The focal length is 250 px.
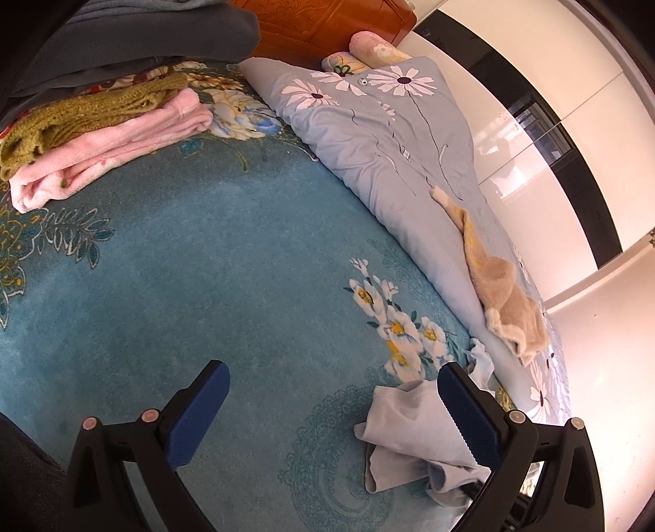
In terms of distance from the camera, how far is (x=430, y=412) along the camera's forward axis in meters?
0.210

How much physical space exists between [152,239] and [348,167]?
13.03 inches

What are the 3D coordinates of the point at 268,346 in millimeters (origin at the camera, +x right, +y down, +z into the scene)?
(-59, 55, 226)

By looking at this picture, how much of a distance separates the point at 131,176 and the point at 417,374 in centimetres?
45.3

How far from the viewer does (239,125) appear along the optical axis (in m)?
0.355

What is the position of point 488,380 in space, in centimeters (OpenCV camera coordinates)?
(32.7, 19.4, 42.5)

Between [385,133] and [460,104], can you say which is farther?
[460,104]

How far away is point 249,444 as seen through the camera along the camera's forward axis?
172 mm

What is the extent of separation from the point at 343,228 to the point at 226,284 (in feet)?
0.672

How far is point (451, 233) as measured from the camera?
527mm

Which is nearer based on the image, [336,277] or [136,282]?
[136,282]

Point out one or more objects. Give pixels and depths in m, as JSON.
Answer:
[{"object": "teal floral bedspread", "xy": [229, 262], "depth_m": 0.241}, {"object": "grey quilt", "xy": [385, 135], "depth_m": 0.544}]

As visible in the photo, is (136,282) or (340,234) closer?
(136,282)

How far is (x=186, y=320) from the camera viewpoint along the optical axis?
190 millimetres

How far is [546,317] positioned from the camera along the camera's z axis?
104.4cm

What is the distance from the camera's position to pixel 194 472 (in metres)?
0.133

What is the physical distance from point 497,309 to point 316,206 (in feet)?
1.287

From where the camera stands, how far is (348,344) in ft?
0.925
